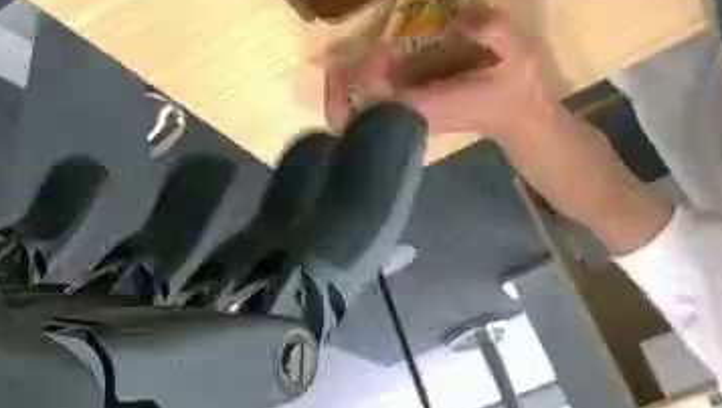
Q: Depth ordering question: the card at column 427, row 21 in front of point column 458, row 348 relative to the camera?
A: Yep.
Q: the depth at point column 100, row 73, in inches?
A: 56.2 inches.
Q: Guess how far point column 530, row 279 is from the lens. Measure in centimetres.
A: 351.8 centimetres.
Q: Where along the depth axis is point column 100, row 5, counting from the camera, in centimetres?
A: 45.1 centimetres.
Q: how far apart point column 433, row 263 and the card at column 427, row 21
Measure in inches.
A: 109.7 inches.
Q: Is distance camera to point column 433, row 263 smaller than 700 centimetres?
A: Yep.
